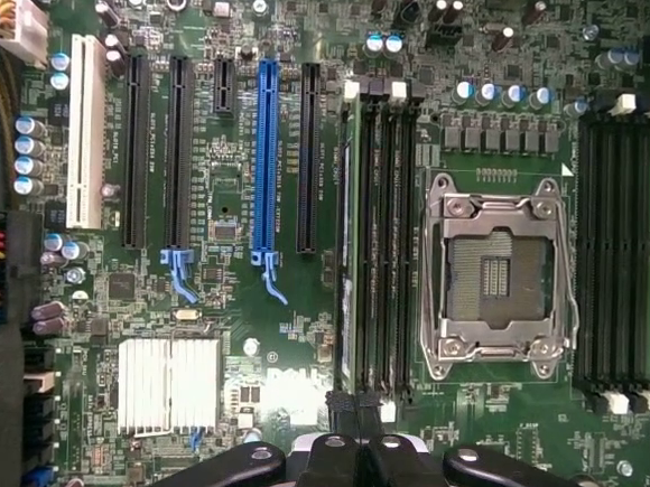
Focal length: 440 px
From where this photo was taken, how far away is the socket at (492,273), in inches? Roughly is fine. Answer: About 9 in.
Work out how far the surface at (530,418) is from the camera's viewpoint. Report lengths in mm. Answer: About 225 mm.
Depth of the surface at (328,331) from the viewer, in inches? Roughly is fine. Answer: About 9 in.
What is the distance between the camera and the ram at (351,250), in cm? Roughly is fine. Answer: About 19 cm.
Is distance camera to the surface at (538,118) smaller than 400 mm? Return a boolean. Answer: True
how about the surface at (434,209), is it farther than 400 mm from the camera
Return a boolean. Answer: False
